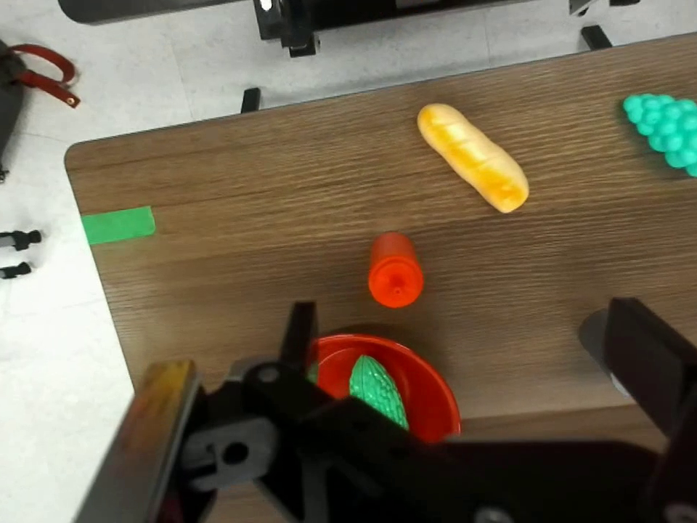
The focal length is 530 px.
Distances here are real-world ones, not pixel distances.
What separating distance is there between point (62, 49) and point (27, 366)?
0.747m

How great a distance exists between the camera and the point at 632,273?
409mm

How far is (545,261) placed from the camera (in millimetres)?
414

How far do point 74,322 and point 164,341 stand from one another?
936 mm

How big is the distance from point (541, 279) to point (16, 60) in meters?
1.106

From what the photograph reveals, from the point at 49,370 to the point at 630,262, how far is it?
1.335 metres

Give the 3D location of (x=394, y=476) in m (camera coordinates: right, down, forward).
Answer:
(0.007, 0.032, 0.078)

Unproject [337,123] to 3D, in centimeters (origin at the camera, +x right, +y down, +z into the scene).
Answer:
(-0.8, -10.4, 40.1)

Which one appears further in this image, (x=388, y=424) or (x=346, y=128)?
(x=346, y=128)

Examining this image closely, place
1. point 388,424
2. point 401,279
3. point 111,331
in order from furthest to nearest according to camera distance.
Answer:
1. point 111,331
2. point 401,279
3. point 388,424

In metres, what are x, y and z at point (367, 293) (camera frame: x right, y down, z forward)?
(0.015, 0.026, 0.436)

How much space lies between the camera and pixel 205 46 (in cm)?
104.1

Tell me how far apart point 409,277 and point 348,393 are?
161 millimetres

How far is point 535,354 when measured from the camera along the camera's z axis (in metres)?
0.437

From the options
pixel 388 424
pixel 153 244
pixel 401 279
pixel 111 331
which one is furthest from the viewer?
pixel 111 331

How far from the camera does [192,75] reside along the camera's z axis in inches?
41.79

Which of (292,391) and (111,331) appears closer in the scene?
(292,391)

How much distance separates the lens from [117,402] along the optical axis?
131.6cm

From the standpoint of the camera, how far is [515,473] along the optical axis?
86 millimetres

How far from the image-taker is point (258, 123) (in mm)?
407

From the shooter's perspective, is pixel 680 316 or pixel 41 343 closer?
pixel 680 316

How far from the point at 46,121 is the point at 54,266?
0.321 m

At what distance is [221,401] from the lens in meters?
0.116
